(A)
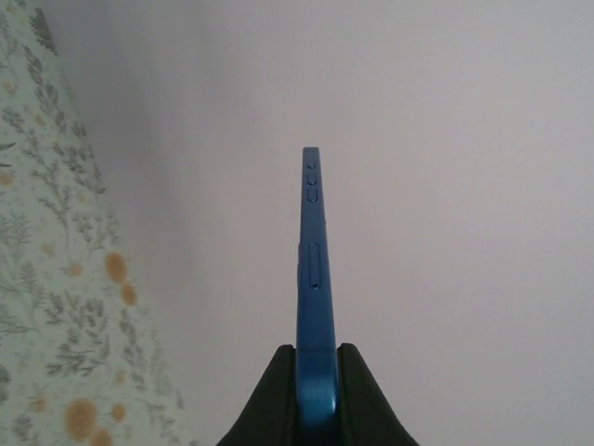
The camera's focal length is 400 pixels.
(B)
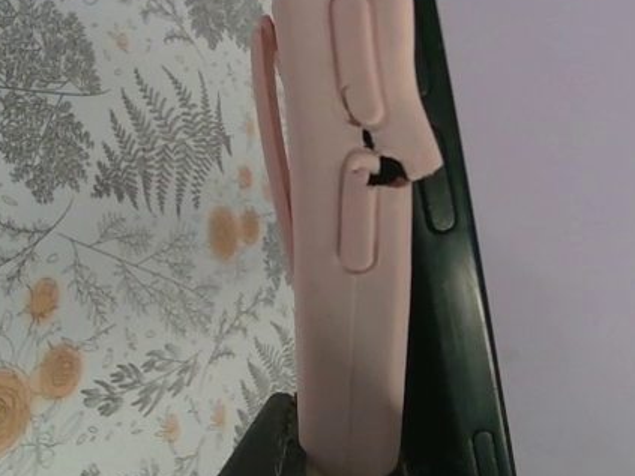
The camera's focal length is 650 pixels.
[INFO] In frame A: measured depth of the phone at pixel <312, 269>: 0.103m
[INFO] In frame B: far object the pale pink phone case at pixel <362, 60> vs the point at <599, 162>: The point at <599, 162>
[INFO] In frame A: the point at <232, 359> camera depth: 0.552m
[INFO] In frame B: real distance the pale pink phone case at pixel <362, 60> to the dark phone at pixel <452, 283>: 0.029m
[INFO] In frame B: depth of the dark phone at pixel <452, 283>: 0.078m
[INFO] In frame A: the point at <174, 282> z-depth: 0.548m
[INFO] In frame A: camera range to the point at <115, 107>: 0.524m
